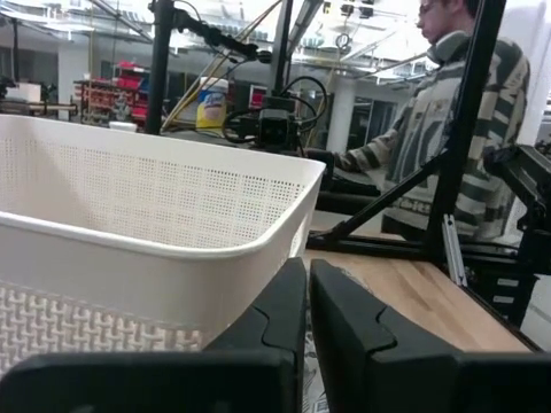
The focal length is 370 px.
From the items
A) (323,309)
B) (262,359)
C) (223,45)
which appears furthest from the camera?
(223,45)

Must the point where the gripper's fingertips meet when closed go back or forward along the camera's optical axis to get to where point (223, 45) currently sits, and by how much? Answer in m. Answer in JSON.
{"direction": "forward", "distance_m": 0.908}

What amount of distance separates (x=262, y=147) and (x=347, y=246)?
367mm

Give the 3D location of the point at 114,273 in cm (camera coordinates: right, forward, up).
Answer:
(-4.6, 10.6, -1.9)

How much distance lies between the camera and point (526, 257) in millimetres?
735

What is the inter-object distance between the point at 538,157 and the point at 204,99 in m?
0.893

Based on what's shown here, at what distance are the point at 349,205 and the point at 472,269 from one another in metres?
0.332

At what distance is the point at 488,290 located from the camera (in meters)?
0.732

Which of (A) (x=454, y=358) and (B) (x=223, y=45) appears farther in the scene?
(B) (x=223, y=45)

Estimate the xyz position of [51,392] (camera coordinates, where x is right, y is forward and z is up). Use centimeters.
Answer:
(-2.2, 3.5, -1.8)

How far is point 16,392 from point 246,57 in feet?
3.674

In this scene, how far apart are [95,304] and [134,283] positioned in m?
0.016

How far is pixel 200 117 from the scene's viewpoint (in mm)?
1174

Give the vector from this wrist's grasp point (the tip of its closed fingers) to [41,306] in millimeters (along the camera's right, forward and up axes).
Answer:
(-81, 3, -11)

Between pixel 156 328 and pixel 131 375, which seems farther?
pixel 156 328

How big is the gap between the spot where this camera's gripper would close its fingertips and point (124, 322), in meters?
0.057

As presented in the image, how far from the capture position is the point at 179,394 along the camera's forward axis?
0.035 m

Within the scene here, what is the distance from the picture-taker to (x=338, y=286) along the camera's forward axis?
8.5 centimetres

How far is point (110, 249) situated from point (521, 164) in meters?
0.912

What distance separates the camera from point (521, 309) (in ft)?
2.452

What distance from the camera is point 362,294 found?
80 millimetres

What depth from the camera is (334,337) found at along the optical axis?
7.7 cm

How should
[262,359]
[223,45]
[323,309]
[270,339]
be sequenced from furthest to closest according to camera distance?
[223,45] > [323,309] > [270,339] > [262,359]

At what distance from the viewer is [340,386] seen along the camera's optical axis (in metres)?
0.074

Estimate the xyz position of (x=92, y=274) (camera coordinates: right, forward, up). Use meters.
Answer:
(-0.053, 0.107, -0.020)

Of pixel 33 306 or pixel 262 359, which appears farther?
pixel 33 306
